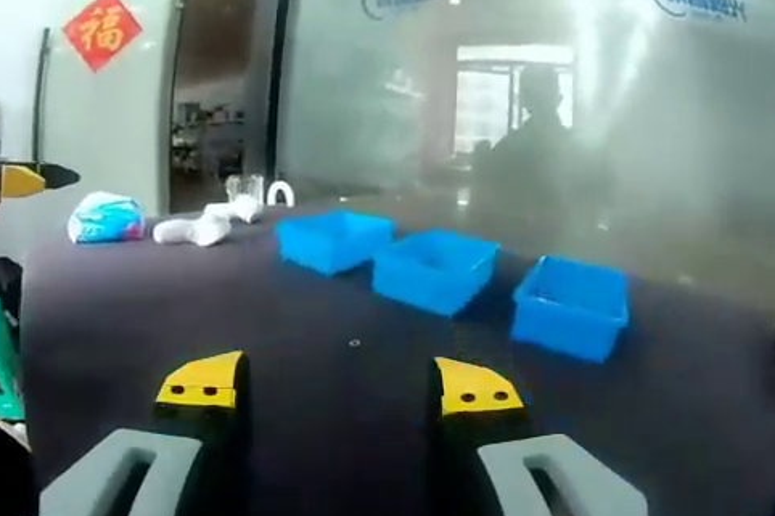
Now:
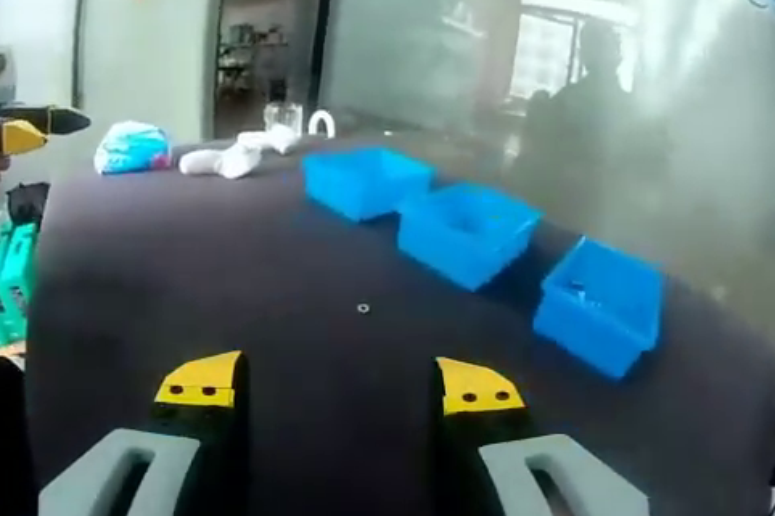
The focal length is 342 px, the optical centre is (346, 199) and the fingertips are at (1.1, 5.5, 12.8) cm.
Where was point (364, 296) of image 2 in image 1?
[353, 333]
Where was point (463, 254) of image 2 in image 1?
[435, 287]
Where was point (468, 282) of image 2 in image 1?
[444, 310]
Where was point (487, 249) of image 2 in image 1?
[457, 278]
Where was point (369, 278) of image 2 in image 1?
[351, 320]
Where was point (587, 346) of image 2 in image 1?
[565, 340]
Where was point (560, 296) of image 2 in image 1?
[533, 303]
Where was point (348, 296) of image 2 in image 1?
[335, 335]
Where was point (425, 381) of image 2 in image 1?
[423, 385]
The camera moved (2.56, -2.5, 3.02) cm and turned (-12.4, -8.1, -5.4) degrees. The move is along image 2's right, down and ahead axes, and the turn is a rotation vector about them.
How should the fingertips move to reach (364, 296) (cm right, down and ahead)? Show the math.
In image 1: (353, 333)
Lens distortion: too large to triangulate
Depth by eye ≈ 29.2 cm
Right of the camera ≈ 1.6 cm
Down from the camera ≈ 8.5 cm
From the fingertips = (right, down, depth) − fingertips = (1.6, 8.5, 29.2) − (1.1, 5.5, 12.8) = (0.5, 3.0, 16.4) cm
If I closed now, would that point be between the fingertips? no
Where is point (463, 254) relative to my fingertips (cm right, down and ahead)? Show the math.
In image 1: (435, 287)
Lens distortion: small
Corrected for the turn = (435, 287) rotated by (12.4, 8.1, 5.4) degrees = (479, 224)
Parallax in y = 224 − 254 = -30 px
Pixels from centre = 224 − 199 = 25 px
Depth = (focal length × move down − pixels from centre × move ahead) ÷ parallax = (342 × (-2.5) − 25 × 3.02) ÷ (-30) = (-855 − 75.5) ÷ (-30) = -930.5 ÷ (-30) = 31.0 cm
Right of the camera ≈ 11.2 cm
Down from the camera ≈ 5.2 cm
From the fingertips = (right, down, depth) − fingertips = (11.2, 5.2, 31.0) − (1.1, 5.5, 12.8) = (10.1, -0.3, 18.2) cm
If I closed now, would that point be between the fingertips? no
